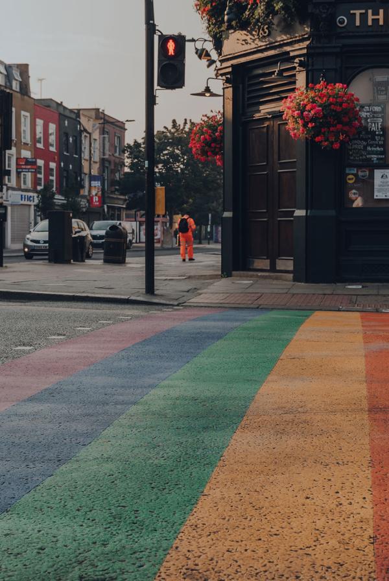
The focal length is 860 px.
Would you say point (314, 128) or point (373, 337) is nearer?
point (373, 337)

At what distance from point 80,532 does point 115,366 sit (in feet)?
12.4

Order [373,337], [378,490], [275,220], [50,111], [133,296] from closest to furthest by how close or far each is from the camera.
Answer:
[378,490], [373,337], [133,296], [275,220], [50,111]

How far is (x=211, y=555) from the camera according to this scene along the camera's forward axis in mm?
2961

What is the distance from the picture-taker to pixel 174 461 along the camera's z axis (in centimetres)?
416

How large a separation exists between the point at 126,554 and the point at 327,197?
13.5 metres

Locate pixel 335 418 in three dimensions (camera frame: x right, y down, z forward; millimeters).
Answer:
(831, 754, 5070)

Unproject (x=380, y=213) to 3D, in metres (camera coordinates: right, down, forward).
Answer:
(3.45, -1.43, 15.94)

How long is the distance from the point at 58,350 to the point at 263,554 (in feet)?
16.6

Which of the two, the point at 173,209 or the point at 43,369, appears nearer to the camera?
the point at 43,369

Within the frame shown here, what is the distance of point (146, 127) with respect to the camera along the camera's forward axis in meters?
13.7

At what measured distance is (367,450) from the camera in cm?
434

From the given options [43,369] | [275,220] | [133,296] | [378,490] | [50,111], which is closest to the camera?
[378,490]

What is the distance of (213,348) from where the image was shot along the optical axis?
26.1ft

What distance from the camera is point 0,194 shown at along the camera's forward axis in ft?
69.7

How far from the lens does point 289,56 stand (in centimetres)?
1647

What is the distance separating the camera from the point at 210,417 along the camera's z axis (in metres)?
5.10

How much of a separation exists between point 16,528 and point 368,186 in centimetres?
1372

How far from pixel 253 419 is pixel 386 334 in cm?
428

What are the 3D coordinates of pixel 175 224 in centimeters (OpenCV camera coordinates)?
(-150, -522, 6762)

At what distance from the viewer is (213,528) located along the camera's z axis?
323cm

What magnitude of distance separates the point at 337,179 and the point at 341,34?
8.60ft

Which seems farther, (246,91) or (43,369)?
(246,91)
